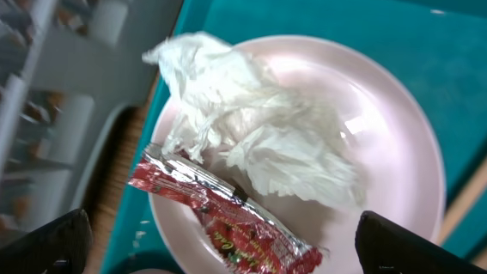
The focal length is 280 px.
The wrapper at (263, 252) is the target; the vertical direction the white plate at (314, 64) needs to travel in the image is down.
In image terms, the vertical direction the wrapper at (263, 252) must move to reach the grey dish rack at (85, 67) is up.
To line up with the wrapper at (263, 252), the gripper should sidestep right.
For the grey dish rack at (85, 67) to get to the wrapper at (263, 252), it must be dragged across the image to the right.
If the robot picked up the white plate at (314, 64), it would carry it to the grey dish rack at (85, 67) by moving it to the left in the frame.
